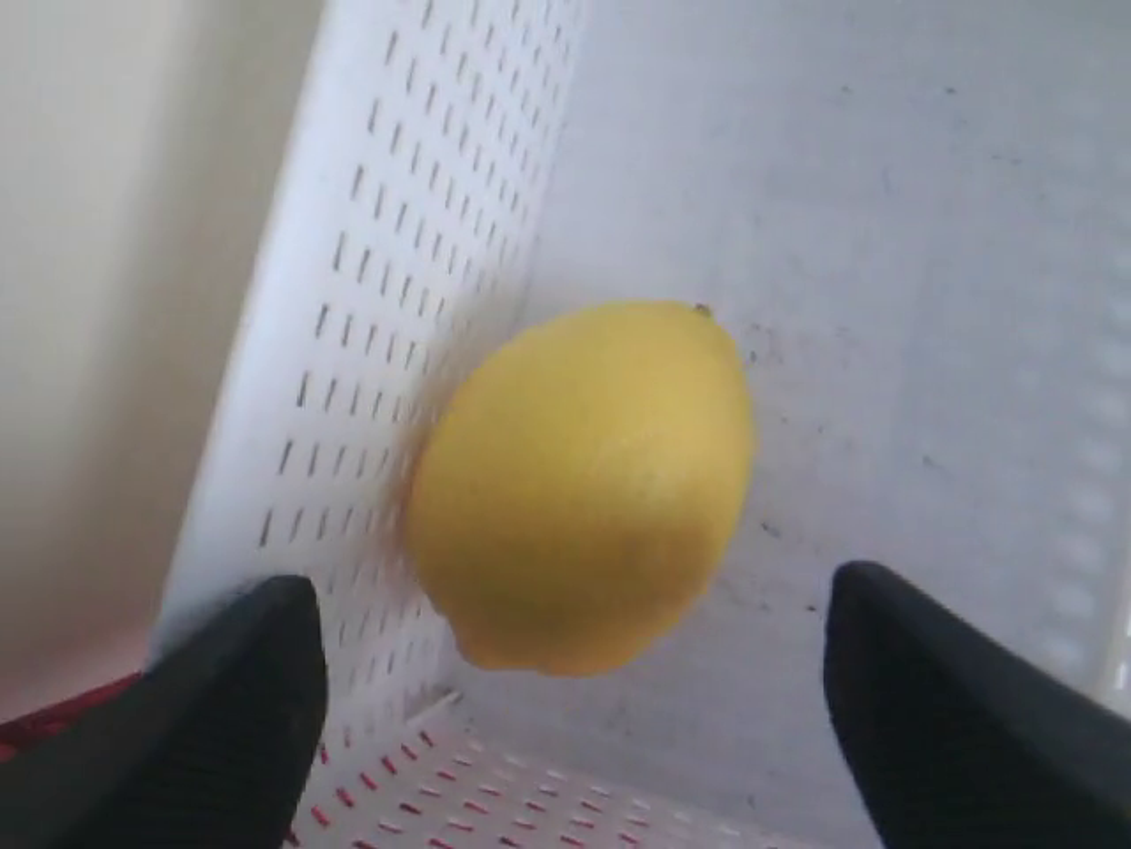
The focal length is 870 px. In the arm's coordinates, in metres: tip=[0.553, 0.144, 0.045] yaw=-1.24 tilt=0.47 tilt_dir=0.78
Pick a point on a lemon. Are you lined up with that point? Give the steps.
Lemon: at (584, 478)
Spot straight below the gripper: (589, 617)
Gap right in the image ≈ -0.001 m
Gap up in the image ≈ 0.022 m
Image right, in the arm's axes = (cos(yaw), sin(yaw)) = (cos(-1.24), sin(-1.24)) = (0.325, -0.946)
Image up, in the arm's axes = (-sin(yaw), cos(yaw)) = (0.946, 0.325)
Move = gap right × image right + gap up × image up = -0.001 × (0.325, -0.946) + 0.022 × (0.946, 0.325) = (0.020, 0.008) m
Goal = tip + move = (0.553, 0.144) + (0.020, 0.008) = (0.573, 0.152) m
Length of the move = √(0.020² + 0.008²) = 0.022 m
Lined up (within 0.02 m)? 0.022 ≥ 0.02, so no
